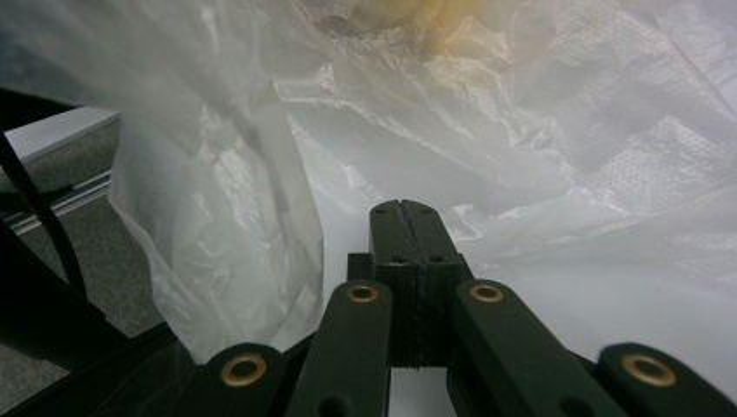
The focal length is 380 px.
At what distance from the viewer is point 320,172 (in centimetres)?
17.9

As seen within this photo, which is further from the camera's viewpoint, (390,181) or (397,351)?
(390,181)

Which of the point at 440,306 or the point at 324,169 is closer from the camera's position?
the point at 440,306

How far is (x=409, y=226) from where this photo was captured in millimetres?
97

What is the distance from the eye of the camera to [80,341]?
316 millimetres

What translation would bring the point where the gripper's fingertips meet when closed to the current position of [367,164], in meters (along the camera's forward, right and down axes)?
(0.066, -0.009, -0.027)

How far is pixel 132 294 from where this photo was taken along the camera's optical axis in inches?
33.82

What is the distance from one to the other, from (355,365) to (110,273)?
41.49 inches

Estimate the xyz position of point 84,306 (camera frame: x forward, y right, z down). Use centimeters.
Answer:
(31.2, -23.6, 8.2)

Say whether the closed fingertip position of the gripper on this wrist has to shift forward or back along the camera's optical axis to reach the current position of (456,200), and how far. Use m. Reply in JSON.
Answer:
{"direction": "forward", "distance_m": 0.057}

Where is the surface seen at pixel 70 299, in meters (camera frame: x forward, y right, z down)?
(0.300, -0.238, 0.073)

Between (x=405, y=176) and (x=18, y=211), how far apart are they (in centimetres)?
131.3

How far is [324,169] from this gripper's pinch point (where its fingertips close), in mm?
77

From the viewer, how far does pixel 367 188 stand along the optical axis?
0.174 m

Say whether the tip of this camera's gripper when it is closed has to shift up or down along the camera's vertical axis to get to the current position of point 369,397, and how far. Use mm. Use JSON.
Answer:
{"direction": "down", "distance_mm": 18}

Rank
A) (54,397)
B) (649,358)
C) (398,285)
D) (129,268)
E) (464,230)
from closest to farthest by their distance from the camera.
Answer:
(649,358) → (398,285) → (464,230) → (54,397) → (129,268)

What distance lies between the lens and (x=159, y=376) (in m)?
0.275

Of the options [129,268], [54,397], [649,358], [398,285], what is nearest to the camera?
[649,358]

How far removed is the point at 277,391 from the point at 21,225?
132.9 cm

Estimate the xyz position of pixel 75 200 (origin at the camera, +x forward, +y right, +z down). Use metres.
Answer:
(1.031, -0.804, -0.020)

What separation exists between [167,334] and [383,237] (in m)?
0.282

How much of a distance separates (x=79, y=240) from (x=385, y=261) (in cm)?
116.1

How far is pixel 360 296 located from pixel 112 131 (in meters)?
1.390

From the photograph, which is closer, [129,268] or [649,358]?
[649,358]

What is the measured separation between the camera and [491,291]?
0.072m

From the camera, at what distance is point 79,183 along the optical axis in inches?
41.88

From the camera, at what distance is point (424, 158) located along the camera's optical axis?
0.585ft
